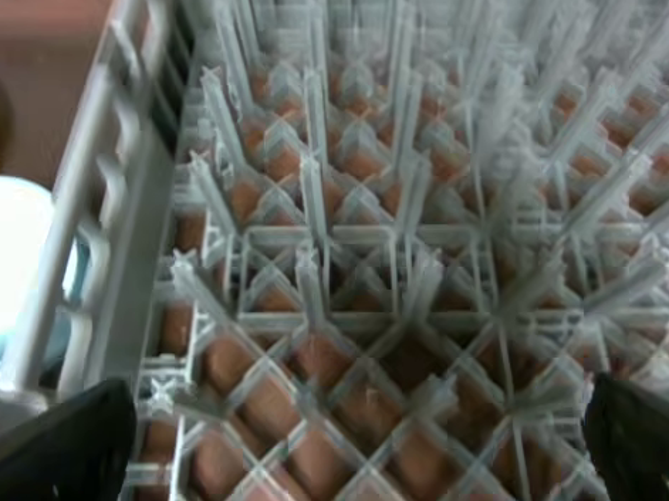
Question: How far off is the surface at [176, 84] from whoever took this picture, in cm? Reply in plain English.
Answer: Roughly 32.8 centimeters.

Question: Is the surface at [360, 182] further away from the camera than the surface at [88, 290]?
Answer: yes

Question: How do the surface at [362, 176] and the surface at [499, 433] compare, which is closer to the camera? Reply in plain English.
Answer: The surface at [499, 433] is closest.

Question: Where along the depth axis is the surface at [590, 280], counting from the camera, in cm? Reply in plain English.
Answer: Around 27.9 centimeters.

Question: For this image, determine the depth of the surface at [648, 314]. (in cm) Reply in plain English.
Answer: Roughly 26.5 centimeters.

